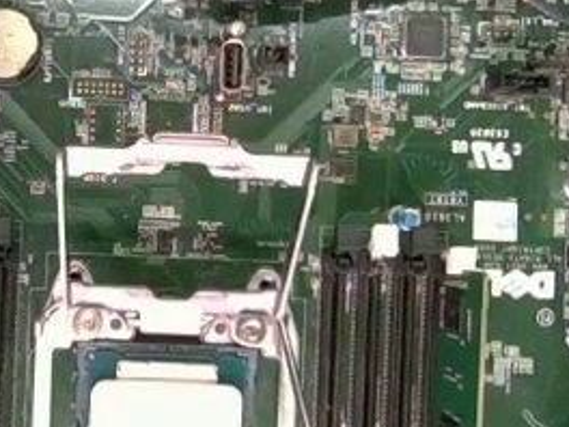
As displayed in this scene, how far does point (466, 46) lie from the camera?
0.27 meters

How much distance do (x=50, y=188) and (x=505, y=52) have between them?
0.459 feet

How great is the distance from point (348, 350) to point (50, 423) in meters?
0.09

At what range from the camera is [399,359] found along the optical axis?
0.837 ft

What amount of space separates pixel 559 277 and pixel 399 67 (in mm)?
77

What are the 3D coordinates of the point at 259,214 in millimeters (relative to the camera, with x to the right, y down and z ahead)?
(-8, 0, 253)

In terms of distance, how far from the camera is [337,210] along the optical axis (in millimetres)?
257

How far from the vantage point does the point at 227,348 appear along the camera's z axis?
24.6 cm

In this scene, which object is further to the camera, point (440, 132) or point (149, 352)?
point (440, 132)

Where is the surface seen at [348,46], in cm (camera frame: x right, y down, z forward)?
(1.8, -4.9, 25.9)

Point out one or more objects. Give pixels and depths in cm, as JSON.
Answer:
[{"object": "green motherboard", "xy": [475, 141], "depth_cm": 26.5}]

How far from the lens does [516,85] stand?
0.26m

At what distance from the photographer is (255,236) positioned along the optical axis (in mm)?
253

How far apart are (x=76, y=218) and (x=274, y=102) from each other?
0.221ft

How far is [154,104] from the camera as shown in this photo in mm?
248

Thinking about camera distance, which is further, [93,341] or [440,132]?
[440,132]

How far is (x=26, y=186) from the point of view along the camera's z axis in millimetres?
241
